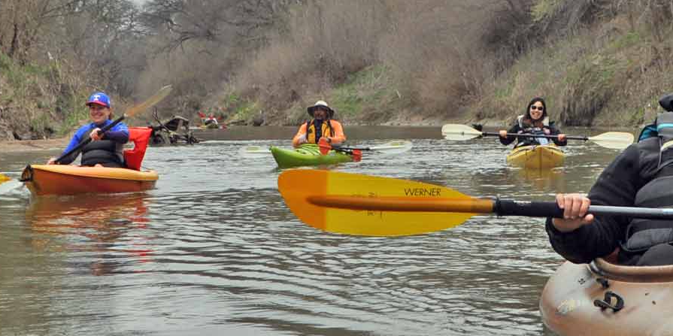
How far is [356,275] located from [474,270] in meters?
0.71

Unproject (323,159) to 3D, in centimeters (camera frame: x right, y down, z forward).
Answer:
(-16, -10, 1619)

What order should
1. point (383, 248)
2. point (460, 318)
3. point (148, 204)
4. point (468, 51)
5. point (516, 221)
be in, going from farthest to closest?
point (468, 51), point (148, 204), point (516, 221), point (383, 248), point (460, 318)

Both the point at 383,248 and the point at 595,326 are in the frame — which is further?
the point at 383,248

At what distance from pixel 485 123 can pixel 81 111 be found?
11393mm

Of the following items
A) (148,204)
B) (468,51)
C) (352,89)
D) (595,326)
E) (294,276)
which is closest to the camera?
(595,326)

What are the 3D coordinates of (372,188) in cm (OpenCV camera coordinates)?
(15, 8, 528)

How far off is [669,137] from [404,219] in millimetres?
1120

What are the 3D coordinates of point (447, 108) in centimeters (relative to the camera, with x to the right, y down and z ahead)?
(340, -181, 3934)

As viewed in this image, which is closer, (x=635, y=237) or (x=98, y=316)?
(x=635, y=237)

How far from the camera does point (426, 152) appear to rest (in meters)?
21.6

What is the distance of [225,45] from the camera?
6482 cm

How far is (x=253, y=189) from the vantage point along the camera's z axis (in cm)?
1381

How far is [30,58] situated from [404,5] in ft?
56.4

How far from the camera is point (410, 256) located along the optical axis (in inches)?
319

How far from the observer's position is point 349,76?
4971 centimetres

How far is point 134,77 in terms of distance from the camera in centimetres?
7395

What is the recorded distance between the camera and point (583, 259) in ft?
16.5

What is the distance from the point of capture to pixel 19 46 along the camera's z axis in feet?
103

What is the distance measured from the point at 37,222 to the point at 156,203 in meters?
1.95

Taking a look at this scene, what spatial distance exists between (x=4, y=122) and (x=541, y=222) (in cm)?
1754

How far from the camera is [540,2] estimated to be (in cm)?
3625

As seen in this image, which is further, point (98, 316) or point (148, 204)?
point (148, 204)
